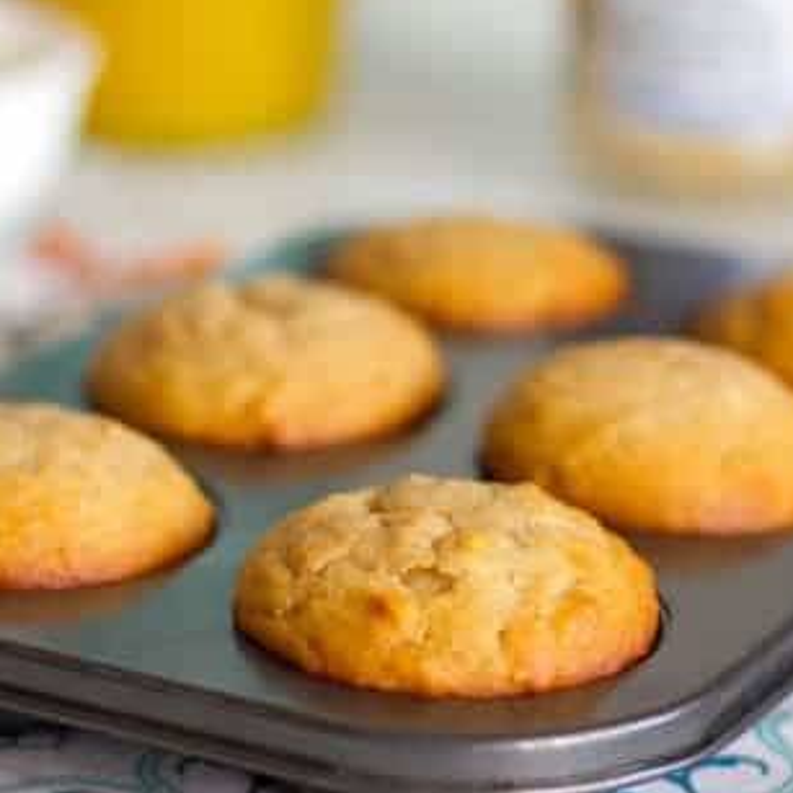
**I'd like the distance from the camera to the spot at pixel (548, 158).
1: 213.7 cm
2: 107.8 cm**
2

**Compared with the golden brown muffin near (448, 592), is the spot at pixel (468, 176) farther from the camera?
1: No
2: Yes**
2

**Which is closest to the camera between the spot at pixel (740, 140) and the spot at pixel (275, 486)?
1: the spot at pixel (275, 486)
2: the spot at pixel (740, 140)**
1

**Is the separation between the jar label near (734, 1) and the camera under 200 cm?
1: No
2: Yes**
2

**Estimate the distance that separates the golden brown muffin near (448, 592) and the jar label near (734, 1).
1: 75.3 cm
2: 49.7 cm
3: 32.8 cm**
3

